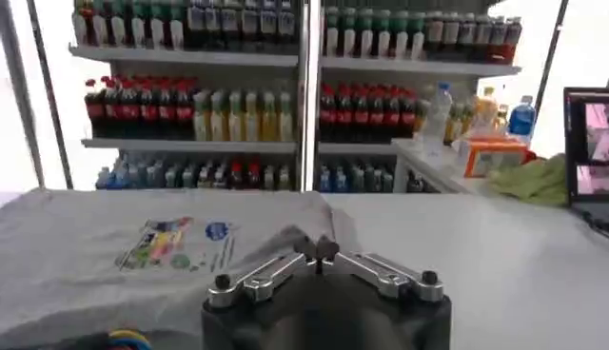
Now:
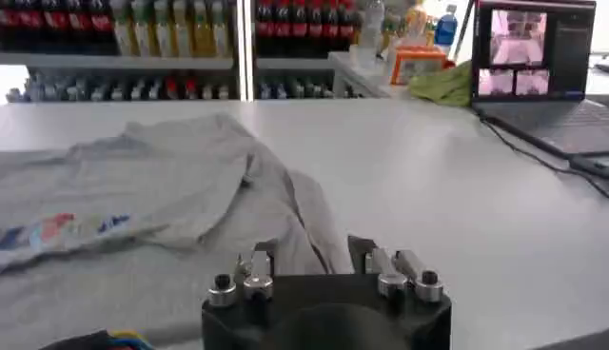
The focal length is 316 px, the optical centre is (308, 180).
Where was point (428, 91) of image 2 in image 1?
[514, 188]
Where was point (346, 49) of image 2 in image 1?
[410, 137]
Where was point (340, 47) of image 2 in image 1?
[401, 133]
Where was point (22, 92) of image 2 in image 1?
[111, 170]
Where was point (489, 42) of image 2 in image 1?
[585, 136]
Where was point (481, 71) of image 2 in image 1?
[579, 168]
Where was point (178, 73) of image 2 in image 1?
[243, 155]
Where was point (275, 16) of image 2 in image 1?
[338, 105]
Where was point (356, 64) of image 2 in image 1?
[422, 152]
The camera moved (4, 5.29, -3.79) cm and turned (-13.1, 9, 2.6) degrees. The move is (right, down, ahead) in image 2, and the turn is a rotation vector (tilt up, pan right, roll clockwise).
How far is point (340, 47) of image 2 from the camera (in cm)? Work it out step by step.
In image 1: (401, 133)
Lens distortion: small
Without the rotation = (401, 133) rotated by (13.1, -9, -2.6) degrees = (349, 55)
Disparity in x = 349 - 340 = 9 px, too small to triangulate
Depth ≈ 141.4 cm
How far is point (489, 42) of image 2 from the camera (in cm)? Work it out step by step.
In image 1: (585, 136)
Lens distortion: small
Without the rotation = (585, 136) rotated by (13.1, -9, -2.6) degrees = (517, 57)
Disparity in x = 517 - 489 = 28 px
Pixels from centre = 517 - 308 = 209 px
Depth = (focal length * move right - pixels from centre * move ahead) / disparity = (316 * 4 - 209 * (-3.79)) / 28 = (1264 - (-792.11)) / 28 = 2056.11 / 28 = 73.4 cm
